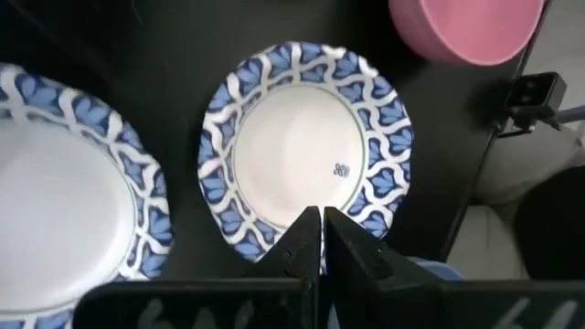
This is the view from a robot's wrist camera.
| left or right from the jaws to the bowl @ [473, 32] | right |
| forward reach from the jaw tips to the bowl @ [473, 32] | 23.0 cm |
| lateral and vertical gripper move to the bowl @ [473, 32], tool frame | 17.0 cm right; 8.3 cm up |
